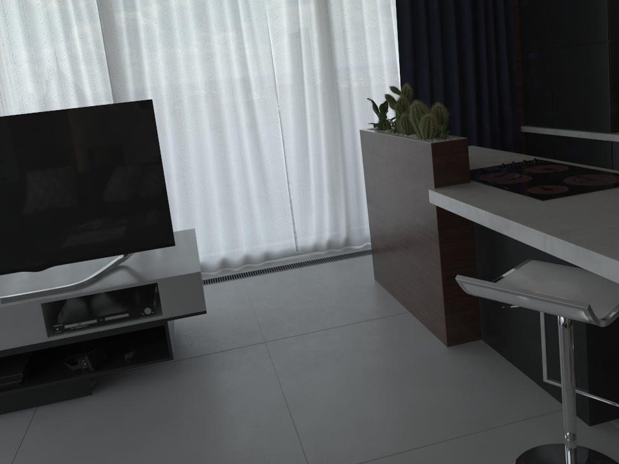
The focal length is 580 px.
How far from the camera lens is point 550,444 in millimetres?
2006

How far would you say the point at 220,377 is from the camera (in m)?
2.73

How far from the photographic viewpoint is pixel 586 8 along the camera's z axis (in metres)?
3.48

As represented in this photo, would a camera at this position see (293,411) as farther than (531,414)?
Yes

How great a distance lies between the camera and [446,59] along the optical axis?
167 inches

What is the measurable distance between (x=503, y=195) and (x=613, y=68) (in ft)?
5.86

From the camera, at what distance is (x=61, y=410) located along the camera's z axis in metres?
2.62

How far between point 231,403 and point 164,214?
908mm

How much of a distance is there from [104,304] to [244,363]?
0.71m

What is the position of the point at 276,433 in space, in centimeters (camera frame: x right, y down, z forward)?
(-12, 76, 226)

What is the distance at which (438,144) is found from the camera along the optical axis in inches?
98.7

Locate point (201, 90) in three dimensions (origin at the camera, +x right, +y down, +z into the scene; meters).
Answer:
(-0.76, -0.99, 3.95)

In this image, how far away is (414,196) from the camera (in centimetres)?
280

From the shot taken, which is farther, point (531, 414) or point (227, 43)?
point (227, 43)

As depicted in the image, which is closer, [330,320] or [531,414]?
[531,414]

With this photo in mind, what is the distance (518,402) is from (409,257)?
954mm

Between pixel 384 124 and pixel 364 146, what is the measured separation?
22cm

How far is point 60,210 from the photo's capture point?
8.65ft

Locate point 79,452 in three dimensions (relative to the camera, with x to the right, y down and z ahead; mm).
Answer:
(-877, 836, 2302)

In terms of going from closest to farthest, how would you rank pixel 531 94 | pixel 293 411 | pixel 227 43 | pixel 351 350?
1. pixel 293 411
2. pixel 351 350
3. pixel 227 43
4. pixel 531 94

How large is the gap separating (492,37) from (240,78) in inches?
76.0

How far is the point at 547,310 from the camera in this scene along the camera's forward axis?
1.48 meters

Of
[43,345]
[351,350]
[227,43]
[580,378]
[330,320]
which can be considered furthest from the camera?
[227,43]
